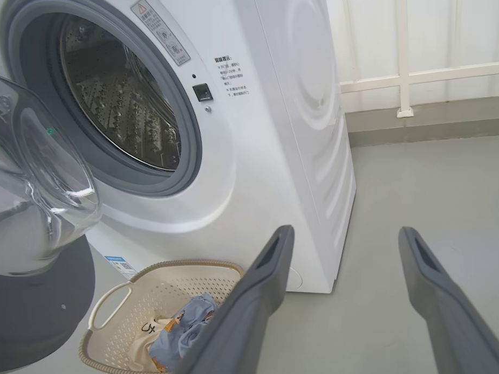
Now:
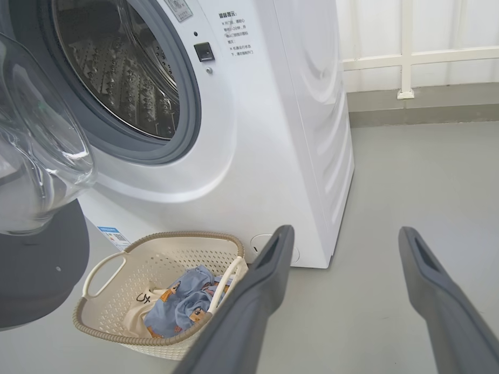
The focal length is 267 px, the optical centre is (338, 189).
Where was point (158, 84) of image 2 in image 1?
[163, 115]
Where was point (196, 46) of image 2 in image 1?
[194, 87]
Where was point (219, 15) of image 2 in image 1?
[215, 59]
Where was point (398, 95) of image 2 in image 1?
[398, 113]
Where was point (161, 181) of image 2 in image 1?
[166, 212]
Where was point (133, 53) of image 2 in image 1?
[139, 87]
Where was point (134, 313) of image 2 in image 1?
[139, 343]
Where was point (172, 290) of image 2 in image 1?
[176, 319]
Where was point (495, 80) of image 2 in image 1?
[494, 95]
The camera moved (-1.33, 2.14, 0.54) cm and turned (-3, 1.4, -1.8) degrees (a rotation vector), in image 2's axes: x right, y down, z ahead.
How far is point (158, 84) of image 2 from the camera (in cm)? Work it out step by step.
Match in image 1: (163, 115)
Lens distortion: small
Without the rotation = (163, 115) rotated by (3, -1.4, 1.8) degrees = (153, 93)
Disparity in y = 93 - 84 = 9 px, too small to triangulate
Estimated depth ~ 58.5 cm
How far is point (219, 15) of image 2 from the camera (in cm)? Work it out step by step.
Match in image 1: (215, 59)
Lens distortion: too large to triangulate
Estimated depth ~ 28.8 cm
